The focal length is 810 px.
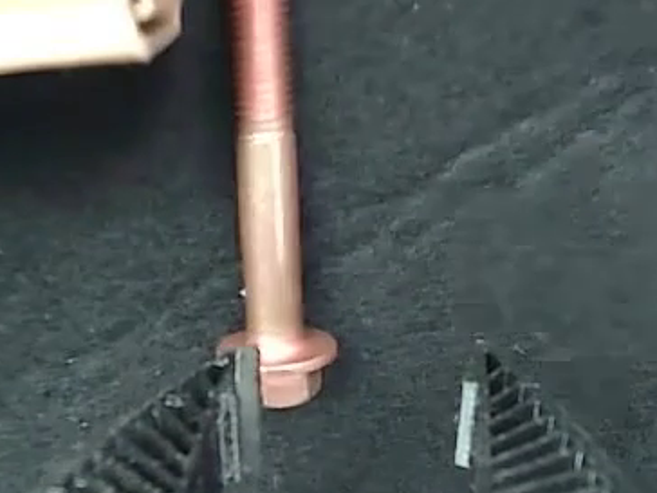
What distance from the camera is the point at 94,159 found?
0.157 metres

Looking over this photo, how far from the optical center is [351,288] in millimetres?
160

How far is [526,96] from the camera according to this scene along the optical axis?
6.05 inches

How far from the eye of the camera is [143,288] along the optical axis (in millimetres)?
160

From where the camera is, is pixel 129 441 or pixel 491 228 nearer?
pixel 129 441

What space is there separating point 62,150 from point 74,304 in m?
0.030

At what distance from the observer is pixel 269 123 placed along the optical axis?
5.83 inches

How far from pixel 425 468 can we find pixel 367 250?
4.7cm

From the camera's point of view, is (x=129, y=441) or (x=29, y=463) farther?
(x=29, y=463)

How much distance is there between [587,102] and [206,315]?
84mm

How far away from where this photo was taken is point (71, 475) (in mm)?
100

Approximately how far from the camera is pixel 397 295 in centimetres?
16.0

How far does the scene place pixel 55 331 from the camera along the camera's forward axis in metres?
0.162

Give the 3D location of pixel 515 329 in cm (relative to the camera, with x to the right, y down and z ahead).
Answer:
(3.7, 1.6, 16.0)

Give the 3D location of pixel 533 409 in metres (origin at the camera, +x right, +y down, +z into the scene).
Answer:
(0.028, 0.022, 0.111)

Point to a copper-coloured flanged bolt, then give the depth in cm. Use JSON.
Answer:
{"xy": [268, 185], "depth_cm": 14.9}

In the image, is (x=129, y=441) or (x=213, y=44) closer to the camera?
(x=129, y=441)
